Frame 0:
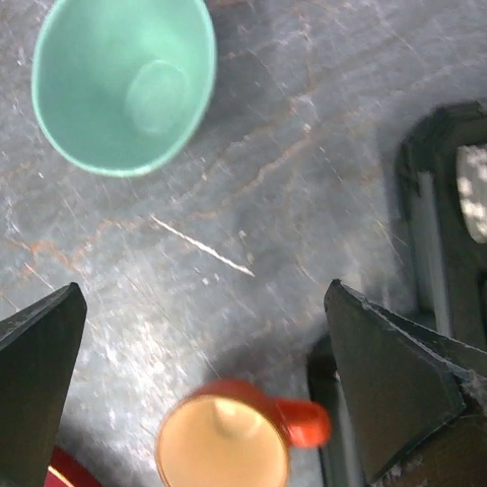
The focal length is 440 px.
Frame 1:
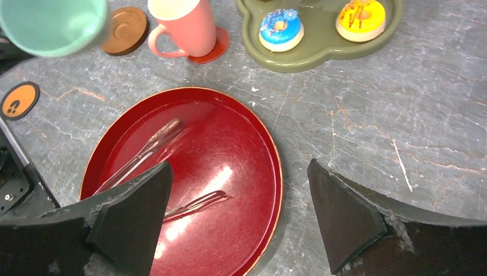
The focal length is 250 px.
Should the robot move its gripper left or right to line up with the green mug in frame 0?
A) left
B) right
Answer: A) left
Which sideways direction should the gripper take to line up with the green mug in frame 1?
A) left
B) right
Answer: A) left
